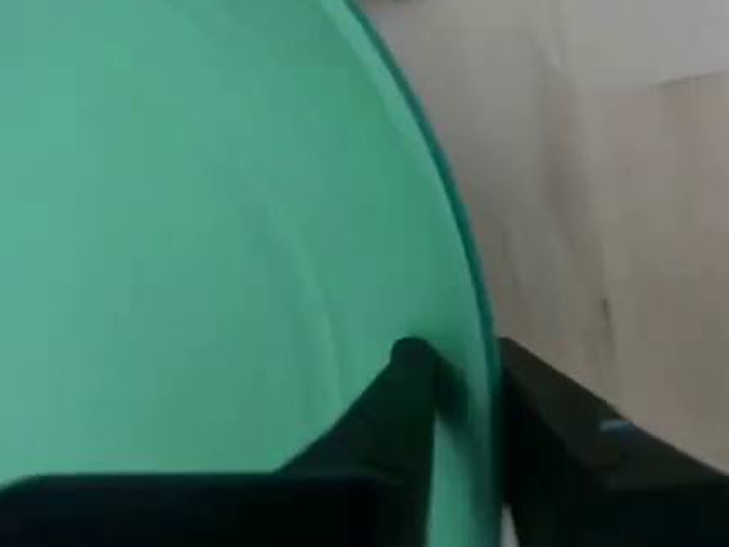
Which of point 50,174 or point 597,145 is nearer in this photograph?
point 597,145

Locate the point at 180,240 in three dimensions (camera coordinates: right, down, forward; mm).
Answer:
(-43, -8, 132)

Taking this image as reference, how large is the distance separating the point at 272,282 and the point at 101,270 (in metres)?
0.046

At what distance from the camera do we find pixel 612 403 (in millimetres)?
120

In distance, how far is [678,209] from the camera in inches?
4.44

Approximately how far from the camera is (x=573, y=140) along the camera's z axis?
11.6cm

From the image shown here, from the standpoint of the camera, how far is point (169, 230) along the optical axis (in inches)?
5.22

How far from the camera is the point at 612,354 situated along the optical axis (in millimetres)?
119

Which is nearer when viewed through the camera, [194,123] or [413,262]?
[413,262]

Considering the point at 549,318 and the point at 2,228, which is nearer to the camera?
the point at 549,318

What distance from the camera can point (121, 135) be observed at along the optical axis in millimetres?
131

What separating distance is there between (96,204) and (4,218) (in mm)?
26

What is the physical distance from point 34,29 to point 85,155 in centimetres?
3.0

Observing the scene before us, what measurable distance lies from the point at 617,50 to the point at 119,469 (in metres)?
0.154

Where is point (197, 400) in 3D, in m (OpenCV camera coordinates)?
(-0.040, 0.030, 0.135)

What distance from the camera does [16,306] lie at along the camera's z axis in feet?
0.476

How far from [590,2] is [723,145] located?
42 mm

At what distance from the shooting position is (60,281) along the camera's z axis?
0.141 metres

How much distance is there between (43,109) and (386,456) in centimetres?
12.3

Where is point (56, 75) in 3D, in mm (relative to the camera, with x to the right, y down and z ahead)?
(-72, -46, 133)

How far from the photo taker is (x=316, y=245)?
0.383 feet
